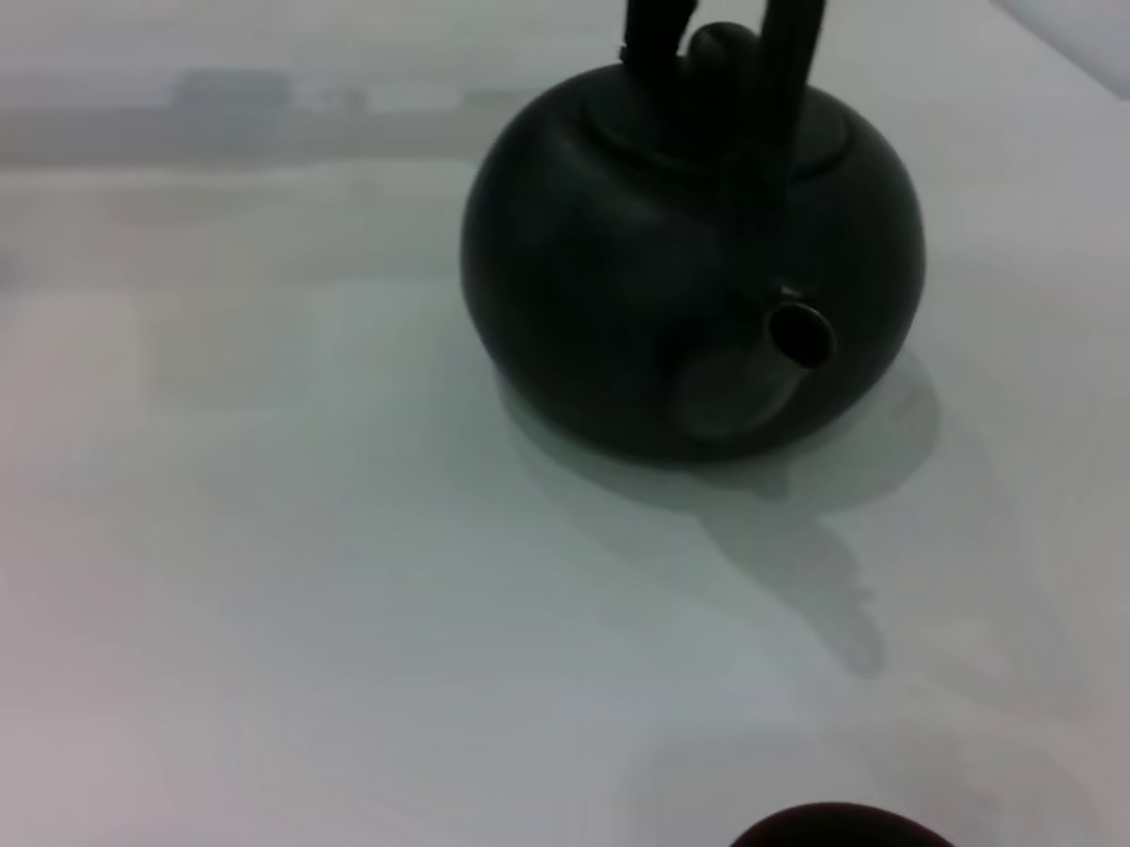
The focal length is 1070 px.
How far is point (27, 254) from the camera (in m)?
0.364
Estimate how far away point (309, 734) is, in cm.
23.0
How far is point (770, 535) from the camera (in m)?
0.285
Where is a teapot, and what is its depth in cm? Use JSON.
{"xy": [693, 260], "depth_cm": 24.7}
